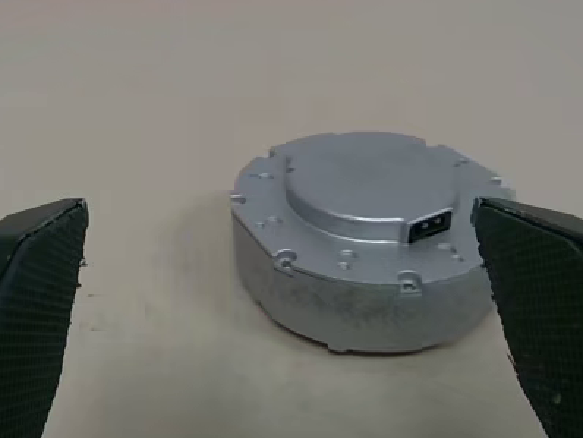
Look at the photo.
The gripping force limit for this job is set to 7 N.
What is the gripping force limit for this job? The gripping force limit is 7 N.
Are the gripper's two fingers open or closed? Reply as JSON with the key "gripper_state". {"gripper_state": "open"}
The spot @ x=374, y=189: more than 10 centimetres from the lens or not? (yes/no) Yes
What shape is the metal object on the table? It is a short, wide cylinder with a raised round section on top.
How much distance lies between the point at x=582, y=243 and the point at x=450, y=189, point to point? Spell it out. Ten centimetres
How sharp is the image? Somewhat soft and slightly blurry.
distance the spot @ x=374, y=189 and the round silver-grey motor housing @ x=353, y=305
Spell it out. Four centimetres
